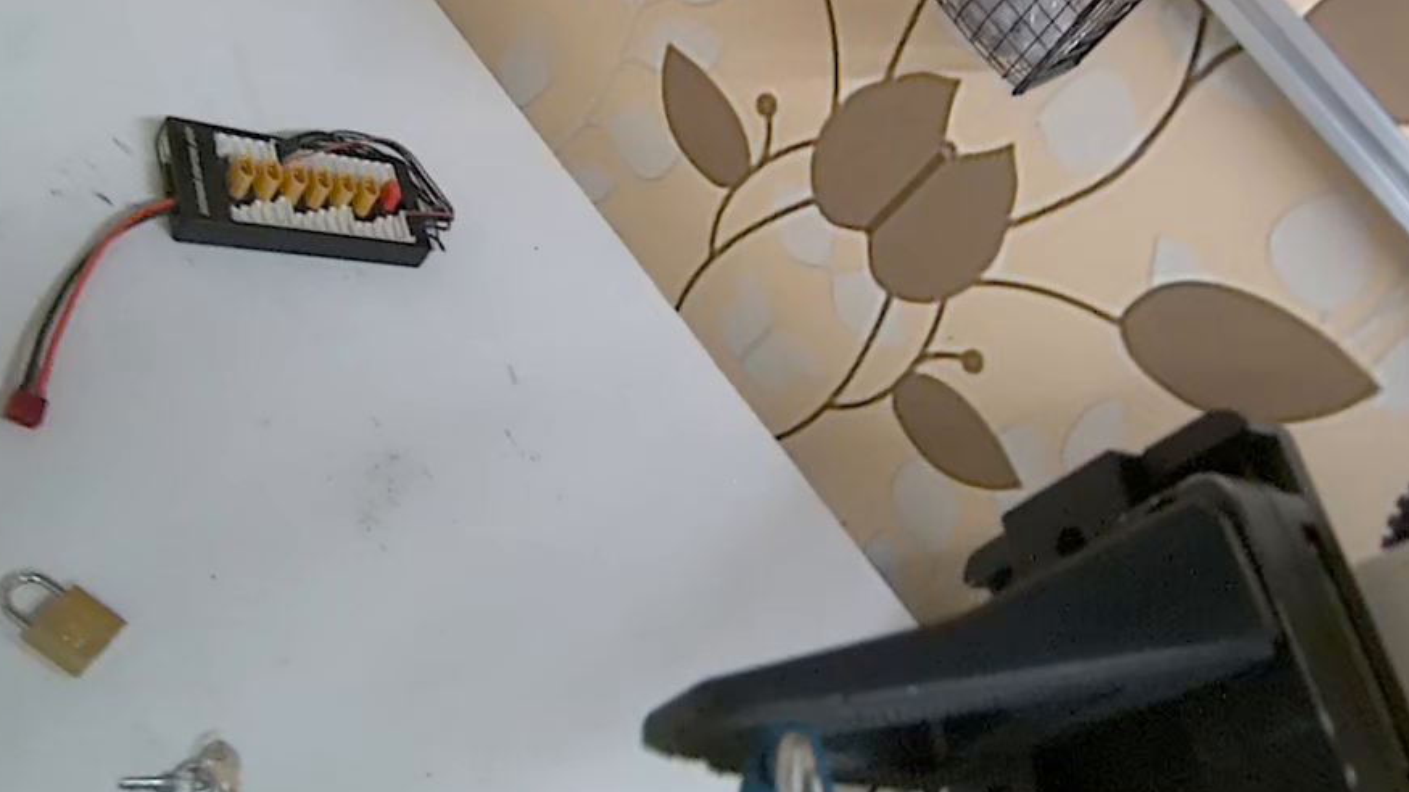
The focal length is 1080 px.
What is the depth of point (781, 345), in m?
0.84
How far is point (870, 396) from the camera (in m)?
0.82
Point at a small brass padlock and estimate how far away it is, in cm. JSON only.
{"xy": [71, 625], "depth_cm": 41.3}
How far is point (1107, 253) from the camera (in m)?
0.71
